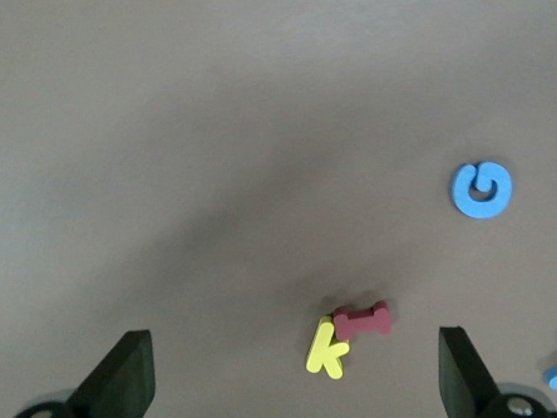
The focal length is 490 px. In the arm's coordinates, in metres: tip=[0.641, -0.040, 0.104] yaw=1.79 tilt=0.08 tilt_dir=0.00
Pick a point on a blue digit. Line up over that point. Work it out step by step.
Blue digit: at (486, 176)
Where the gripper would land: (310, 230)
Offset right in the picture ≈ 0.094 m
Offset up in the picture ≈ 0.031 m
Picture right, in the arm's axes = (cos(yaw), sin(yaw)) = (cos(1.79), sin(1.79)) = (-0.217, 0.976)
Picture up, in the arm's axes = (-sin(yaw), cos(yaw)) = (-0.976, -0.217)
Move = offset right × picture right + offset up × picture up = 0.094 × (-0.217, 0.976) + 0.031 × (-0.976, -0.217) = (-0.051, 0.085) m
New position = tip + move = (0.641, -0.040) + (-0.051, 0.085) = (0.590, 0.045) m
Length of the move = √((-0.051)² + 0.085²) = 0.099 m
Lined up before the move (within 0.02 m)? 0.099 ≥ 0.02, so no
